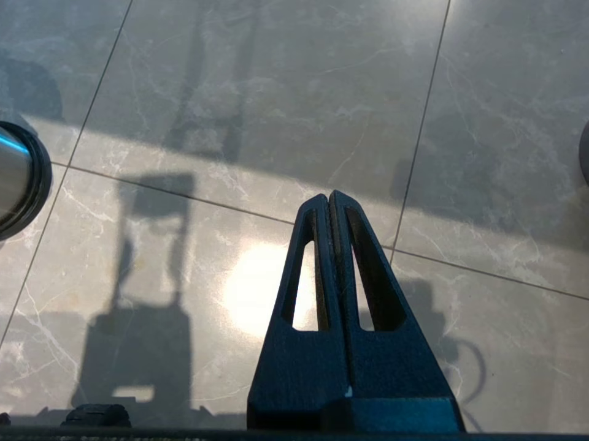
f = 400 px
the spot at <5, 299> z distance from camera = 0.675 m
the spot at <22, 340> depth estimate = 0.660 m
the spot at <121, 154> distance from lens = 0.711 m
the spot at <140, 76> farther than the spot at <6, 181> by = 0.099 m
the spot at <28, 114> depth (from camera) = 0.735 m
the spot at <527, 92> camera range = 0.685 m
